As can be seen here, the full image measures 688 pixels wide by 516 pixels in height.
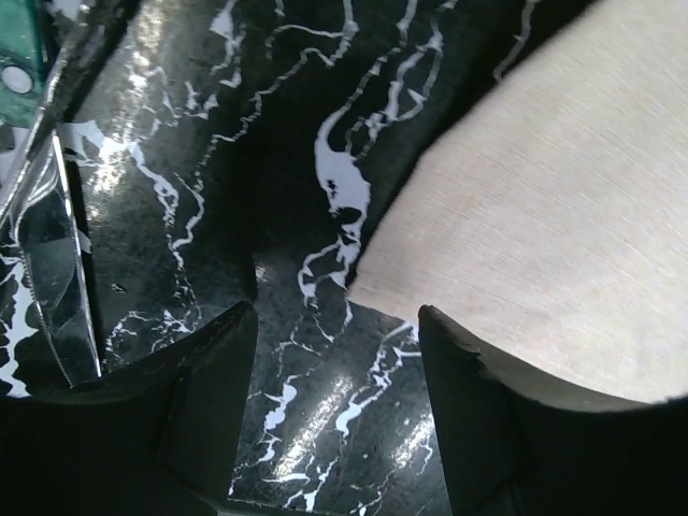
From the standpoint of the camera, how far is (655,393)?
228mm

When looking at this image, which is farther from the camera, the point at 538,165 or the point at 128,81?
the point at 538,165

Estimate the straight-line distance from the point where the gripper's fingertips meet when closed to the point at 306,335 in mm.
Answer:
26

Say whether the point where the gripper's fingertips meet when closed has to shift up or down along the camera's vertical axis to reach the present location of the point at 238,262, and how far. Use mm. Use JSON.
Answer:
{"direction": "up", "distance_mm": 19}

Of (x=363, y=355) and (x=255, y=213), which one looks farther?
(x=363, y=355)

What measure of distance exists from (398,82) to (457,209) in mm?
49

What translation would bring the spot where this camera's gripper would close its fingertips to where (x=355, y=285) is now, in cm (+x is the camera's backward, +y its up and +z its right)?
(-1.0, 1.0, 0.6)

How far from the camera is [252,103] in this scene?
0.122 metres

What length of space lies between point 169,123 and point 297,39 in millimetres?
44

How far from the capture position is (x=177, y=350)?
0.318 ft

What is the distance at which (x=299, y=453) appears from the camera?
204mm

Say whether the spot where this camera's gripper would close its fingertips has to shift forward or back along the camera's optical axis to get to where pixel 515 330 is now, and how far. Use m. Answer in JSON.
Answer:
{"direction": "forward", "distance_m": 0.036}

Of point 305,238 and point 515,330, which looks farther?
point 515,330

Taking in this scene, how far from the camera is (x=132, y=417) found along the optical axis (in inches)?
2.39

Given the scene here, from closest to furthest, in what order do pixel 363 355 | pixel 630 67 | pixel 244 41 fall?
pixel 244 41
pixel 630 67
pixel 363 355

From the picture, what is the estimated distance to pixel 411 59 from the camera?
0.123 meters

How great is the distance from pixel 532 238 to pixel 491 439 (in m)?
0.103

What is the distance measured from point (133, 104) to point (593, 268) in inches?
7.10

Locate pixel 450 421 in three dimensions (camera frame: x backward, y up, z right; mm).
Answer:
(-110, -42, 28)

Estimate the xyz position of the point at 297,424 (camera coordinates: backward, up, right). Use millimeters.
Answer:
(-193, -75, -22)

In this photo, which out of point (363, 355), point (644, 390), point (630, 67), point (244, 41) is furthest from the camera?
point (644, 390)

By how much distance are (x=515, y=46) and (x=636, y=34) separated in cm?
4.0

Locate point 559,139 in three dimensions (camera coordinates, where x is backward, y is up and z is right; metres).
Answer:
(-0.143, 0.042, 0.074)

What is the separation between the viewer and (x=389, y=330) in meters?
0.174

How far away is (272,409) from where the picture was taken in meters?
0.186

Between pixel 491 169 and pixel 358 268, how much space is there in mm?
58

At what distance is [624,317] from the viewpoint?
19.3cm
